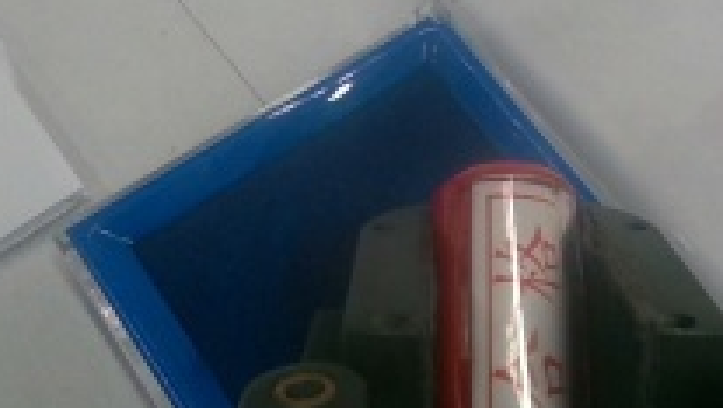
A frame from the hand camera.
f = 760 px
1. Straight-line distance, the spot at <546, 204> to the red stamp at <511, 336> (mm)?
20 mm
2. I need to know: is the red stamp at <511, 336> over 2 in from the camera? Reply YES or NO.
YES
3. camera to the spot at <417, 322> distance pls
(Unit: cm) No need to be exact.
8 cm
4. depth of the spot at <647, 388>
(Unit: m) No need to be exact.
0.07 m
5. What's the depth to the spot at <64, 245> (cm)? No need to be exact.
15 cm
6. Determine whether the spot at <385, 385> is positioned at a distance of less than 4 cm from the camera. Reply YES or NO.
NO
